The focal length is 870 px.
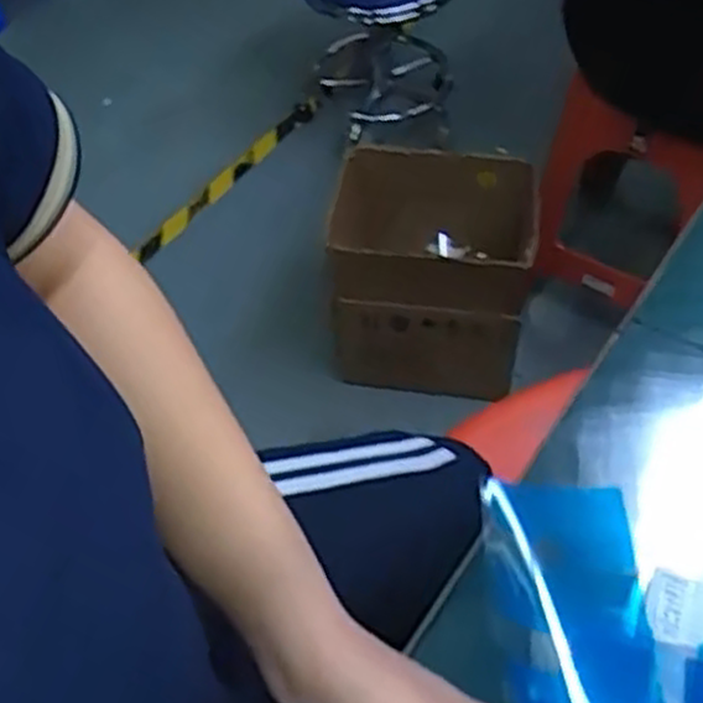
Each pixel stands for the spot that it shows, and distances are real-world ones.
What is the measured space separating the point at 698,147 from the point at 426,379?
538 mm

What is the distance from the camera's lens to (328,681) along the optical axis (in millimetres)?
390

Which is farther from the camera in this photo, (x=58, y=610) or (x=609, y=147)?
(x=609, y=147)

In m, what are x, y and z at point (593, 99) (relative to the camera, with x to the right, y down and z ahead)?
(0.366, -0.382, 1.309)

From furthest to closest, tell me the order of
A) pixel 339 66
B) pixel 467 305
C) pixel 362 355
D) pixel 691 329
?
pixel 339 66
pixel 362 355
pixel 467 305
pixel 691 329

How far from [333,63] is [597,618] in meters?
1.67

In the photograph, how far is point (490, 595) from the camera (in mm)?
540

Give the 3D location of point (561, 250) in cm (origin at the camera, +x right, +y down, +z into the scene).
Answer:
(35.3, -17.1, 147.7)

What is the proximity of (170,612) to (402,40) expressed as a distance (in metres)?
1.86

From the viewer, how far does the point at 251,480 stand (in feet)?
1.33

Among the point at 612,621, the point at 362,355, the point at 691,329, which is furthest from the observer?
the point at 362,355

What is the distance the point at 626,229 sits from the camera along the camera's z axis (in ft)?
4.86

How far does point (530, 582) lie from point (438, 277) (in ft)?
2.54

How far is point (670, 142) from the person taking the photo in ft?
3.98

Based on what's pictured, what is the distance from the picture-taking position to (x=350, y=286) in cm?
135.3

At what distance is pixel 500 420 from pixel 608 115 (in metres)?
0.56

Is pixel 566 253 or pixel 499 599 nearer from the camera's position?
pixel 499 599

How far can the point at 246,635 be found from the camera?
0.40 meters

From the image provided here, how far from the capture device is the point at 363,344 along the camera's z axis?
143.5 cm

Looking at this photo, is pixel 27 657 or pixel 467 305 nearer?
pixel 27 657

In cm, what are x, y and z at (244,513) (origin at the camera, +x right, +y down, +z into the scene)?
(-4.9, 7.2, 39.9)

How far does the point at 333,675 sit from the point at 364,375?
1.12 metres

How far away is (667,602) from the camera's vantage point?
54.0 cm
